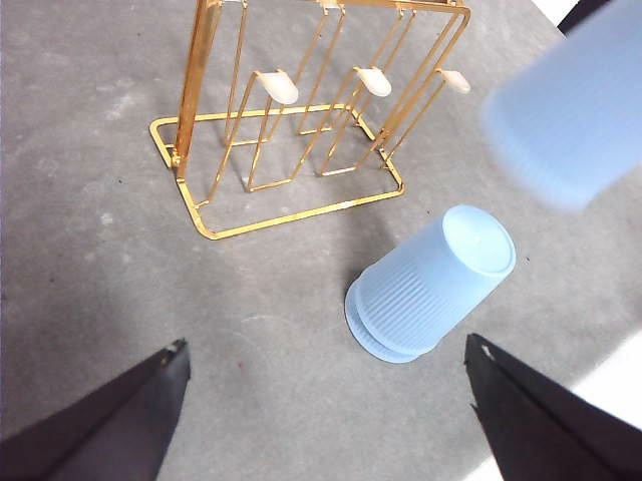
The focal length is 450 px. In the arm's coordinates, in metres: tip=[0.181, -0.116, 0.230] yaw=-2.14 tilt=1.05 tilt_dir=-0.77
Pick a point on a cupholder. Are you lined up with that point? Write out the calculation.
Cupholder: pixel (292, 111)
Going straight down, the gripper lands: below the picture
Gap right in the picture ≈ 0.024 m
Gap up in the picture ≈ 0.359 m
Picture right, in the arm's axes = (cos(yaw), sin(yaw)) = (cos(-2.14), sin(-2.14)) = (-0.539, -0.842)
Picture up, in the arm's axes = (-sin(yaw), cos(yaw)) = (0.842, -0.539)
Move = gap right × picture right + gap up × picture up = 0.024 × (-0.539, -0.842) + 0.359 × (0.842, -0.539) = (0.289, -0.214) m
New position = tip + move = (0.181, -0.116) + (0.289, -0.214) = (0.470, -0.330) m
Length of the move = √(0.289² + (-0.214)²) = 0.360 m
Lined up (within 0.02 m)? 0.360 ≥ 0.02, so no
